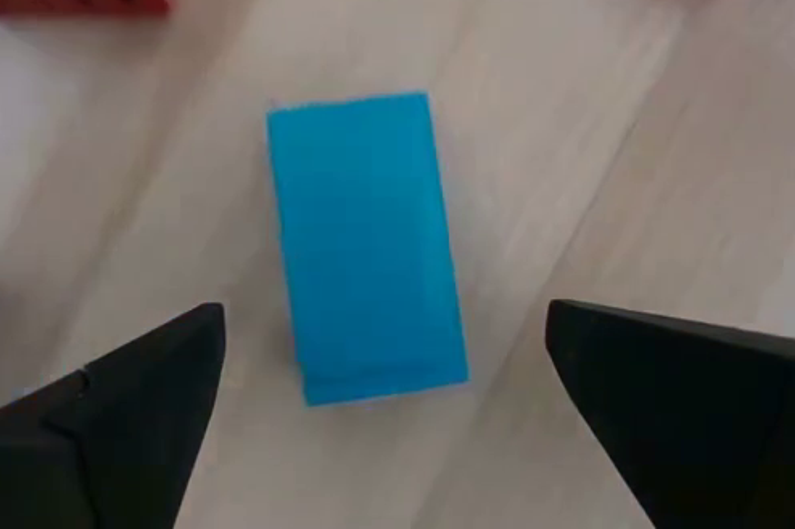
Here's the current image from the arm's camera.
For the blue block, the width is 34 millimeters.
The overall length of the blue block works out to 62 millimeters.
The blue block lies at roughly 109 millimeters from the camera.
